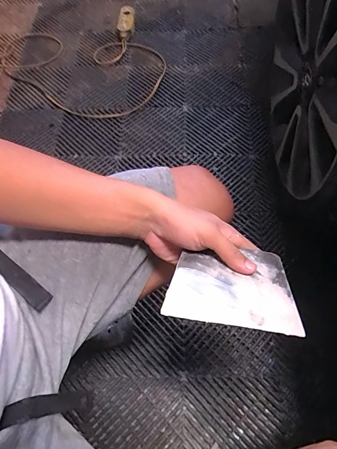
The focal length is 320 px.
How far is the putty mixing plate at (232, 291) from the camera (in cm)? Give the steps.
Edge pixels: (160, 308), (304, 331)
Actual size ~ 16.1 cm
Apparent size = sqrt((304 - 160)**2 + (331 - 308)**2) = 146 px
Distance from the camera = focal length * actual size / apparent size = 320 * 16.1 / 146 = 35.3 cm
